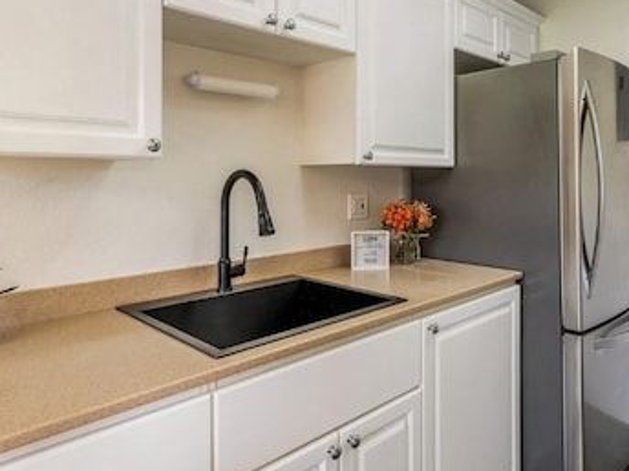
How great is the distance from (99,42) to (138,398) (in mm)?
804

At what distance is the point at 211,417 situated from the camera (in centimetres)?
107

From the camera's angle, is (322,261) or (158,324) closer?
(158,324)

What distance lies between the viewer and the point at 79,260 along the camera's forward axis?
4.92 ft

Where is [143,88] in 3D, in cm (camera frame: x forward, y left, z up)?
(127, 43, 38)

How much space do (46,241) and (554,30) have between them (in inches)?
101

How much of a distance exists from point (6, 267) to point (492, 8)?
220 centimetres

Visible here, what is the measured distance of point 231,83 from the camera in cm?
164

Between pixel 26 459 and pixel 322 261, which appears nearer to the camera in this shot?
pixel 26 459

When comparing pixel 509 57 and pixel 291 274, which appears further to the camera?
pixel 509 57

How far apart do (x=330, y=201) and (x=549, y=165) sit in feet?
2.95

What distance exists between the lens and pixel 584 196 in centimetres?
172

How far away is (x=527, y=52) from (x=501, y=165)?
97cm

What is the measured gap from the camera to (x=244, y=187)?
184 centimetres

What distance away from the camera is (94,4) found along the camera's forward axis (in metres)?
1.16

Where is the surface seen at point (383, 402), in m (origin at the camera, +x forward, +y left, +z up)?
(1.43, -0.20, -0.46)

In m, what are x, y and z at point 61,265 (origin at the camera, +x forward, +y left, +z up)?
(1.47, 0.69, -0.07)

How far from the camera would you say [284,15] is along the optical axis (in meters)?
1.46

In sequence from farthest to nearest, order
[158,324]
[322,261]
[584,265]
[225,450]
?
[322,261]
[584,265]
[158,324]
[225,450]

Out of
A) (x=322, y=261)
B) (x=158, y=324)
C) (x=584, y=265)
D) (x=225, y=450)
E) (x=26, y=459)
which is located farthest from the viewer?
(x=322, y=261)

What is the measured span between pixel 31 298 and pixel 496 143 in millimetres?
1667

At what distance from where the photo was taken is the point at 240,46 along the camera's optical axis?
64.5 inches

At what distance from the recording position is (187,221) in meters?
1.70
